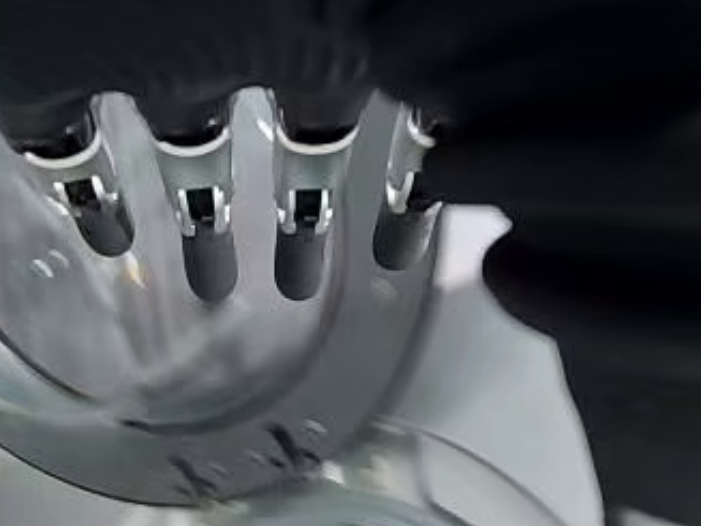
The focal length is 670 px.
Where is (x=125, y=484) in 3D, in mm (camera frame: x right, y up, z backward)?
(-167, -163, -464)

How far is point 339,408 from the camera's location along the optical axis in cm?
40.5

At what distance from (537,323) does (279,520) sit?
43.7cm

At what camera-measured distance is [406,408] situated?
0.45 m

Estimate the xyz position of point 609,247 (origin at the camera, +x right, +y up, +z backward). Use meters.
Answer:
(0.023, 0.001, -0.064)

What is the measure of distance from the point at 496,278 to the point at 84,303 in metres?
0.39

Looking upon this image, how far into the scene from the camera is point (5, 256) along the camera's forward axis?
1.339ft

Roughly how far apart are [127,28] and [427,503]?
0.40 meters

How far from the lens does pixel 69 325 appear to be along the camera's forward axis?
1.393 ft

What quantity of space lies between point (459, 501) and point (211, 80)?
387 millimetres

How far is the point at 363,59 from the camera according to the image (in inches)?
2.88

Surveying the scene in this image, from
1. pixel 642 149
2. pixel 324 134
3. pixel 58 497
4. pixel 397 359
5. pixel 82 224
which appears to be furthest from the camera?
pixel 58 497

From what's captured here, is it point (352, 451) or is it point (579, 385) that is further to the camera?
point (352, 451)

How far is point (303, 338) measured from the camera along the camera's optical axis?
398 mm

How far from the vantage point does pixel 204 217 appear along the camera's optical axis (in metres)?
0.15

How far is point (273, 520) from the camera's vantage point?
1.528ft

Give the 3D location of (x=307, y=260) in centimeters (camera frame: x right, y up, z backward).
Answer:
(-1.1, 0.0, -17.8)

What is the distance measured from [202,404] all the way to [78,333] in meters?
0.10

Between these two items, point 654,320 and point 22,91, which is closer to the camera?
point 654,320

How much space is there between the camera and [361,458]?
451mm

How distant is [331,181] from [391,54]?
0.07 metres

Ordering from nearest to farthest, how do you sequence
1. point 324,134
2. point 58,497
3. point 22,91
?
point 22,91 < point 324,134 < point 58,497

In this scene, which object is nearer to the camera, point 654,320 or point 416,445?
point 654,320
